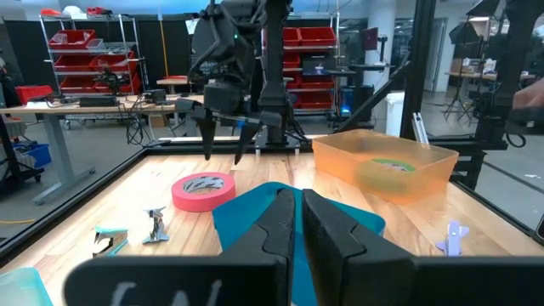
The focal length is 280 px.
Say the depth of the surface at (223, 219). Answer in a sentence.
The scene depth at the surface at (223, 219) is 34.5 centimetres.

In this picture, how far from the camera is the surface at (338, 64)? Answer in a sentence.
Along the camera's viewing axis, the surface at (338, 64) is 387.9 centimetres out.

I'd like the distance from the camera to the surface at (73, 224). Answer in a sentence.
Along the camera's viewing axis, the surface at (73, 224) is 44.2 centimetres out.

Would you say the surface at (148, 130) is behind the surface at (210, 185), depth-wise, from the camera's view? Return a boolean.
true

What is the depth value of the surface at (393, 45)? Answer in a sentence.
The estimated depth of the surface at (393, 45) from the camera is 360.3 centimetres.

